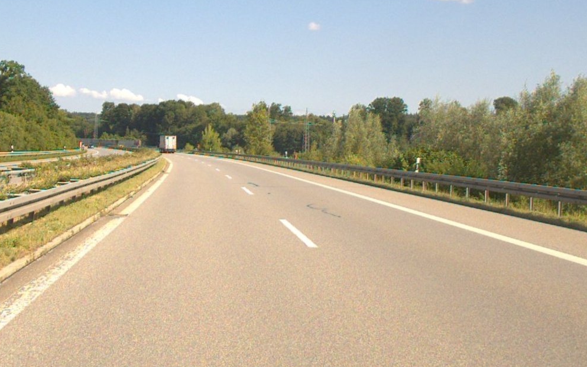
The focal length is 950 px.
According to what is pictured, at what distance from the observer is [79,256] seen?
43.7ft

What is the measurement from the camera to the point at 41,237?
14.4m

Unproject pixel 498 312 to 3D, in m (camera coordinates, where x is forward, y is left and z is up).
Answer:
(9.37, -1.96, -1.18)

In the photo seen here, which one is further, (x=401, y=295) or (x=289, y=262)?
(x=289, y=262)

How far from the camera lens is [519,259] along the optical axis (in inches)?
554

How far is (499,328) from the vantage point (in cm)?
857

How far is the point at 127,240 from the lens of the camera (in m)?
16.0

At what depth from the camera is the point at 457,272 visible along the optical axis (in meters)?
12.4

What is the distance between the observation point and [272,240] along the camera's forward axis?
53.9 feet

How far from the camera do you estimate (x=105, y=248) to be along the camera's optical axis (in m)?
14.6

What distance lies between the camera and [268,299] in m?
9.83

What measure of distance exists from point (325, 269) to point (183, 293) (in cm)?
262

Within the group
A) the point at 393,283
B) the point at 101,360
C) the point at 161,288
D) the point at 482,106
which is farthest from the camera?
the point at 482,106

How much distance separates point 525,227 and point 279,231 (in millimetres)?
5035

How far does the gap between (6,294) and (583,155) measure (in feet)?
95.5

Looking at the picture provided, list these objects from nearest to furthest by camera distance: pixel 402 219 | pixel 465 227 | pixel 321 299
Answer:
pixel 321 299 < pixel 465 227 < pixel 402 219

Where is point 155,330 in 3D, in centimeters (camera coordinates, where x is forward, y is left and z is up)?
(810, 118, -119)

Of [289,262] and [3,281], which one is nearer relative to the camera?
[3,281]

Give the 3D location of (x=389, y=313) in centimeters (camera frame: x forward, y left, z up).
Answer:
(924, -91, -118)

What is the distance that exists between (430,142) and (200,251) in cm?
4461

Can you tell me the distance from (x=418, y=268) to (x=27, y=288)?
515cm

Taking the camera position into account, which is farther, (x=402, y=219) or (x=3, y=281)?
(x=402, y=219)

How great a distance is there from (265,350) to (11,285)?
4274 millimetres
